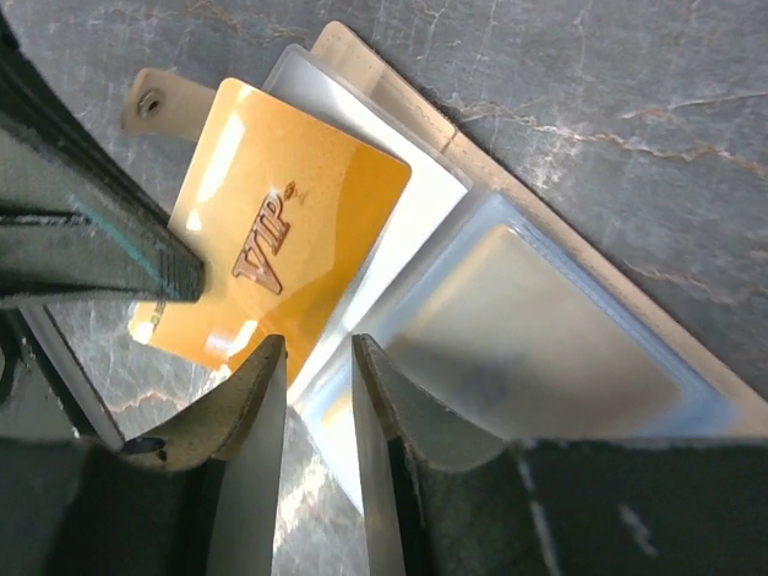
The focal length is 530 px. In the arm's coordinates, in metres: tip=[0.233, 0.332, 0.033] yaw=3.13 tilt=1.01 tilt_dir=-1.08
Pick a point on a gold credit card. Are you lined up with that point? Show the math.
Gold credit card: pixel (292, 189)
Spot straight below the gripper: (361, 335)
Error right in the picture ~ -0.005 m
Error up in the picture ~ 0.044 m
Picture right, in the arm's axes = (cos(yaw), sin(yaw)) = (cos(3.13), sin(3.13)) = (-1.000, 0.012)
Picture up, in the arm's axes = (-sin(yaw), cos(yaw)) = (-0.012, -1.000)
Move = error right * picture right + error up * picture up = -0.005 * (-1.000, 0.012) + 0.044 * (-0.012, -1.000) = (0.004, -0.044) m
New position = tip + move = (0.233, 0.332) + (0.004, -0.044) = (0.237, 0.288) m
Distance to move = sqrt(0.004**2 + (-0.044)**2) = 0.044 m
Lined up (within 0.02 m)? 0.044 >= 0.02, so no
